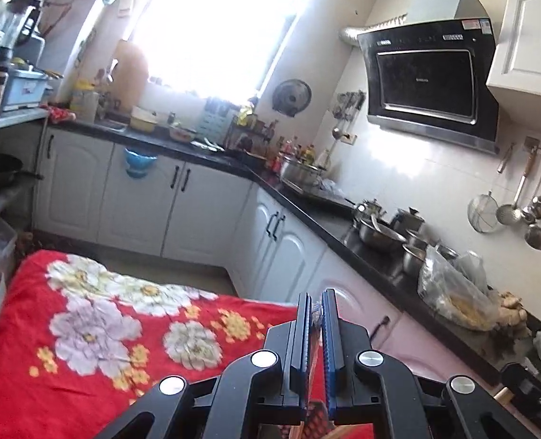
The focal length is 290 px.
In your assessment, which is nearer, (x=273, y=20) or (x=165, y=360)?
(x=165, y=360)

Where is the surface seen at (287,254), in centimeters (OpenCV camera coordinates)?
(7.1, 14.8, 123.6)

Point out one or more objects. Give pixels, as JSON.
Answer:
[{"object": "black counter", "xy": [336, 226]}, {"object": "red floral cloth", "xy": [73, 387]}]

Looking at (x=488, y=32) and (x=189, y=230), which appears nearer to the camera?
(x=488, y=32)

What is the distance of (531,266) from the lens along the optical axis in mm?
756

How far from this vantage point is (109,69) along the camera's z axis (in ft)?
4.45

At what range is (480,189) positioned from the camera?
101.6 cm

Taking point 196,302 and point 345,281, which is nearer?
point 196,302

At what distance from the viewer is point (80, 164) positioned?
1307 millimetres

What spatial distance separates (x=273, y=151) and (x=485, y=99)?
1.48m

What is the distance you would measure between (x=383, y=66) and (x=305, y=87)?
79.8 cm

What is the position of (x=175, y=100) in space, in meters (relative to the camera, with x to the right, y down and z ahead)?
(-0.690, -0.835, 1.874)

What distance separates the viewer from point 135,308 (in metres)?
0.49

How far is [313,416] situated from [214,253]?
1.55 meters

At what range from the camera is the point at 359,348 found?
8.3cm

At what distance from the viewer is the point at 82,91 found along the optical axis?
4.839 ft

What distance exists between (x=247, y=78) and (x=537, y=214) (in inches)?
80.87

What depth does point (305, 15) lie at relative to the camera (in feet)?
6.38
